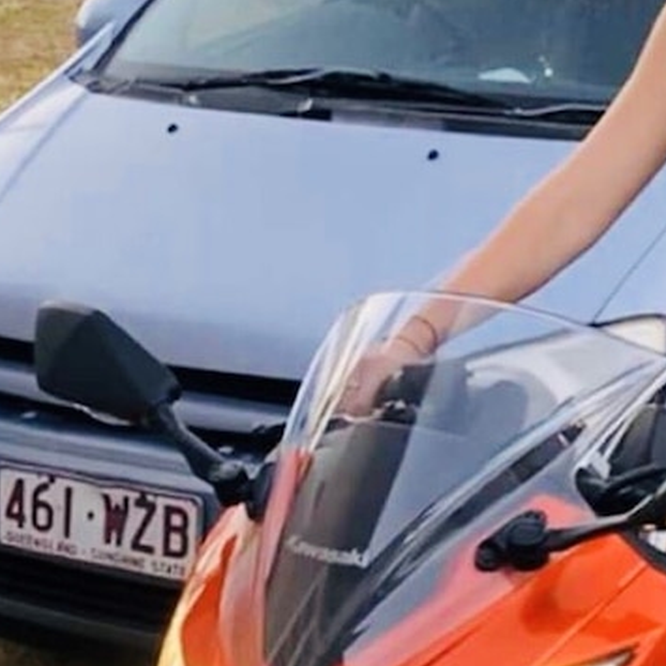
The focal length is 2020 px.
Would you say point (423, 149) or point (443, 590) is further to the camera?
point (423, 149)

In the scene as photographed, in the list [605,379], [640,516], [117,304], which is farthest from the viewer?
[117,304]

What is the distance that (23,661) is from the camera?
13.8 ft

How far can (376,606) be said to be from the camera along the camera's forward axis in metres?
1.86

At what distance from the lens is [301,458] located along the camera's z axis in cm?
207

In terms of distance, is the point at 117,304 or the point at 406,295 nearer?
the point at 406,295

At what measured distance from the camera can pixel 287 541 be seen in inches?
77.9

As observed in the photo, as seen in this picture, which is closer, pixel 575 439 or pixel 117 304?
pixel 575 439

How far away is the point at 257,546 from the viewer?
2.04 m

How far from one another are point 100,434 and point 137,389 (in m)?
1.29

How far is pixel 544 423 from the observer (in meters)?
2.02

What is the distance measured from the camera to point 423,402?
2030 mm

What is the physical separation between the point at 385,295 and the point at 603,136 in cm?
54

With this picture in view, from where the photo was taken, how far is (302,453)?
2.08 metres

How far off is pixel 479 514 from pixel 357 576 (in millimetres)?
131

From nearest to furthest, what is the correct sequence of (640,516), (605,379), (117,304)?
(640,516)
(605,379)
(117,304)

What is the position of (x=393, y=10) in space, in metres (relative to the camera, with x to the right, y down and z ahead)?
(0.13, -0.72, 4.53)

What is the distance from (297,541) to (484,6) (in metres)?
2.68

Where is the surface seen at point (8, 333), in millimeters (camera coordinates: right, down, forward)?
(-587, 0, 3690)

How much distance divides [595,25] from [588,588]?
2.65 m

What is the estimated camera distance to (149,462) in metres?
3.46

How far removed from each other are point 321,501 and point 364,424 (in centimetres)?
10

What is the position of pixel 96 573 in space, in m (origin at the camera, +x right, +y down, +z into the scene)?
(-0.41, 0.42, 3.51)
